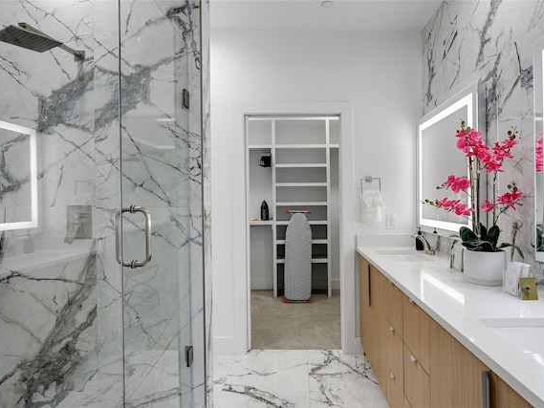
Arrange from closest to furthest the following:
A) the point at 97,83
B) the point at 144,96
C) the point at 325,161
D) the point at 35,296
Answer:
1. the point at 35,296
2. the point at 97,83
3. the point at 144,96
4. the point at 325,161

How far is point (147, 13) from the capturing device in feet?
4.42

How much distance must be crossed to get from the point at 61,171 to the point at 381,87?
252 cm

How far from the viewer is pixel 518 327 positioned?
1106mm

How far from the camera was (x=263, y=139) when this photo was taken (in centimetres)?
438

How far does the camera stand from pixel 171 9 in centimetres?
154

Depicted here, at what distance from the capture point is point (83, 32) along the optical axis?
99 cm

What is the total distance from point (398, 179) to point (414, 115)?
21.1 inches

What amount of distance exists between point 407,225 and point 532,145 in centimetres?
136

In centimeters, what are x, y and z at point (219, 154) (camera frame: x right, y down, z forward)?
(-43, -40, 273)

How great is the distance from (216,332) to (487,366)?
2.21 metres

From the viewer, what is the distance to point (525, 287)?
51.8 inches

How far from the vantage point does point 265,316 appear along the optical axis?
139 inches

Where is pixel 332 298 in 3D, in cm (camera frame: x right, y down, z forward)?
(73, 114, 409)

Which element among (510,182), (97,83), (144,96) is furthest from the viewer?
(510,182)

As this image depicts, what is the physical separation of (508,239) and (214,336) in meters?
2.14

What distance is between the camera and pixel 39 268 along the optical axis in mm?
850

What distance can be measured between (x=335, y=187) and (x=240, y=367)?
2.68 metres

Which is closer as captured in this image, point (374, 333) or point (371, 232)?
point (374, 333)

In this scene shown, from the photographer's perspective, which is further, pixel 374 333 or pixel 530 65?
pixel 374 333

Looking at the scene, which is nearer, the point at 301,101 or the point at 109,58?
the point at 109,58

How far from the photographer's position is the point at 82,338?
3.30 ft

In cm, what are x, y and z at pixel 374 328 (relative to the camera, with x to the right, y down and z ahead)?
(68, 83, 227)
